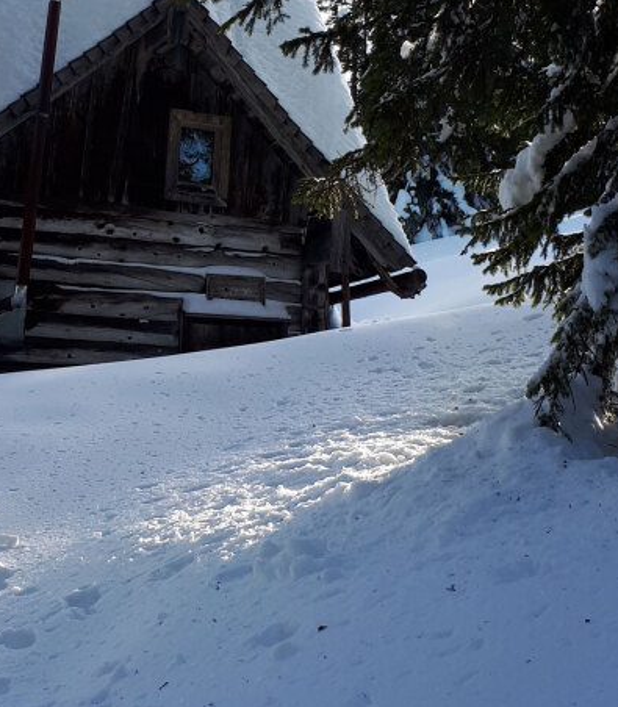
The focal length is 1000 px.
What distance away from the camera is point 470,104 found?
4.86 metres

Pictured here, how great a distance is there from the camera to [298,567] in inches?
159

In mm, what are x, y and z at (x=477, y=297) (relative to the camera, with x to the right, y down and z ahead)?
(3151, -1106, 19738)

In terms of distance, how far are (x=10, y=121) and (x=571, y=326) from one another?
8452 mm

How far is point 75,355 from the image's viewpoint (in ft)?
39.4

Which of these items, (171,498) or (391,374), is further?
(391,374)

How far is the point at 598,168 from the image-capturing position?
14.6ft

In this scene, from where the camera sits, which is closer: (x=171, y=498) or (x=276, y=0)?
(x=276, y=0)

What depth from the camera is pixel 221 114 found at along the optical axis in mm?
12987

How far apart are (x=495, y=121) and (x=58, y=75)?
23.8 ft

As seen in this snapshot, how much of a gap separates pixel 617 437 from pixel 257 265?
9.26 metres

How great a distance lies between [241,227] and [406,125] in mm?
8538

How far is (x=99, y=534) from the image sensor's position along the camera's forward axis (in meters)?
5.26

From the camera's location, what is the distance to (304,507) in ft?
15.4

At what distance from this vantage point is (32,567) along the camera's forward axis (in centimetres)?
497

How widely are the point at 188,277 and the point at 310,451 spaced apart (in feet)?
23.2

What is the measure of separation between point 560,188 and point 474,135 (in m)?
0.92

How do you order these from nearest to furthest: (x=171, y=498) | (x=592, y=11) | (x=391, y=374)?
1. (x=592, y=11)
2. (x=171, y=498)
3. (x=391, y=374)

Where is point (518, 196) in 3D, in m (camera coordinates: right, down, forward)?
(0.97, -0.75, 4.83)

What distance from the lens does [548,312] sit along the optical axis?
9794 mm

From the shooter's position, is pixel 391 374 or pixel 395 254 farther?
pixel 395 254

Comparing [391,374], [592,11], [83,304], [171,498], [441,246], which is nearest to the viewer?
[592,11]

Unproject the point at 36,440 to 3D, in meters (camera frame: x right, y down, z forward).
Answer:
(-1.93, 0.62, 7.06)
